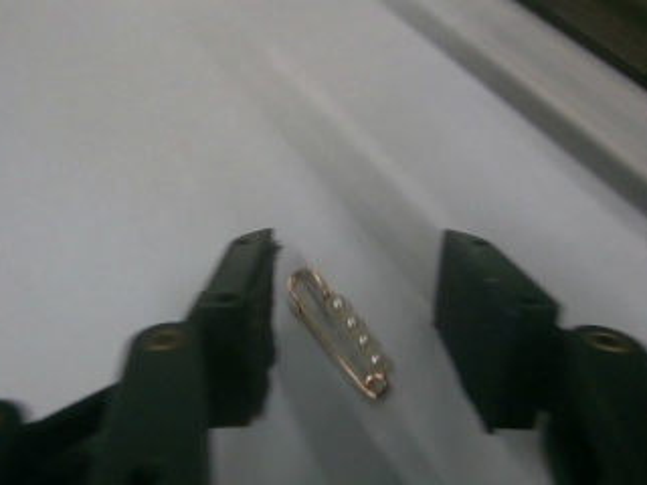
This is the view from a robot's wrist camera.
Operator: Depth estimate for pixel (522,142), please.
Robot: 144 mm
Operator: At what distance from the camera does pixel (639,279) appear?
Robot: 122 mm
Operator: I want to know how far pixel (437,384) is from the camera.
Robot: 109 mm
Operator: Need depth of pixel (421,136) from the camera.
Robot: 145 mm
